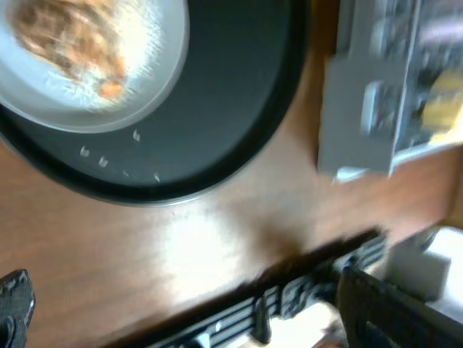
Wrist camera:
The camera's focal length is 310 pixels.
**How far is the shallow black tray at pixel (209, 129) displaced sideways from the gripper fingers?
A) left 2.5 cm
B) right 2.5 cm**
B

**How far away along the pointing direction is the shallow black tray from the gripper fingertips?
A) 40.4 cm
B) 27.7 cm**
B

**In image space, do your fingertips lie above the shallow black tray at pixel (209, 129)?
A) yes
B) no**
B

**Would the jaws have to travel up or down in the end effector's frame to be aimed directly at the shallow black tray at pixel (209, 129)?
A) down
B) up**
A

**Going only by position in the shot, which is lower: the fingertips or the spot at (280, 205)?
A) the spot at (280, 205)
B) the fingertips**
B

